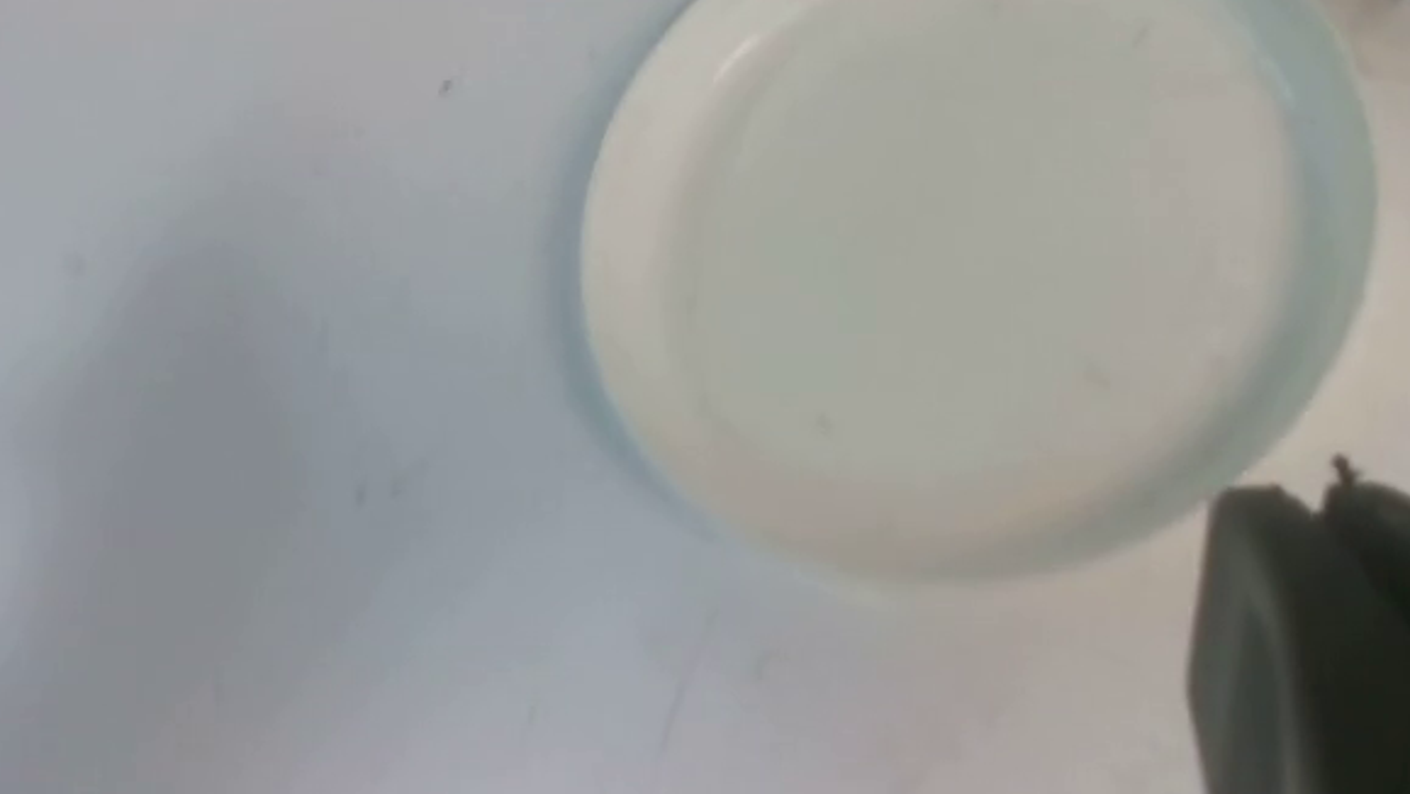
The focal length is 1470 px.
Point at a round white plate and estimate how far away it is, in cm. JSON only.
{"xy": [980, 232], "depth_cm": 36.4}
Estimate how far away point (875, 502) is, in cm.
34.5
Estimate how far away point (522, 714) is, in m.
0.36
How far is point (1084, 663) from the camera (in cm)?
31.8
